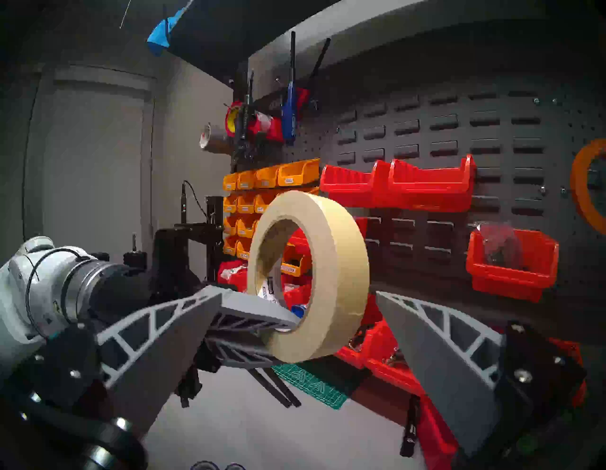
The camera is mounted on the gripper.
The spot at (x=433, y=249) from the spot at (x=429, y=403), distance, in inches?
10.6 in

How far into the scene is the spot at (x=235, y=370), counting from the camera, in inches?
17.9 in

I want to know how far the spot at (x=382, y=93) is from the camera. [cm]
47.6 cm

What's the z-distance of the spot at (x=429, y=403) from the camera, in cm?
27.9 cm

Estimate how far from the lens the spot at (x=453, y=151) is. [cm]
39.0 cm

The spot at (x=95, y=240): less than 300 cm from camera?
yes

